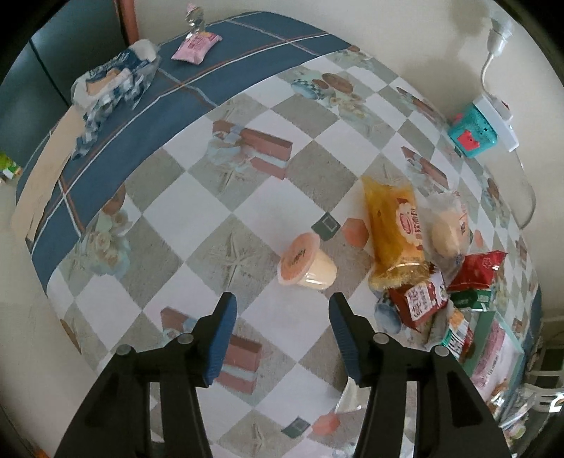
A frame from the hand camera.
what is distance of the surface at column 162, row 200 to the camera 7.2 inches
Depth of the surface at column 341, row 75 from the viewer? 10.4 inches
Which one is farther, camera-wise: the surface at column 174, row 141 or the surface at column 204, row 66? The surface at column 204, row 66
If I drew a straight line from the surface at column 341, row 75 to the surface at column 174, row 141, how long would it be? 10.9 inches
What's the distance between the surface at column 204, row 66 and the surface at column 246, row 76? 3.0 inches
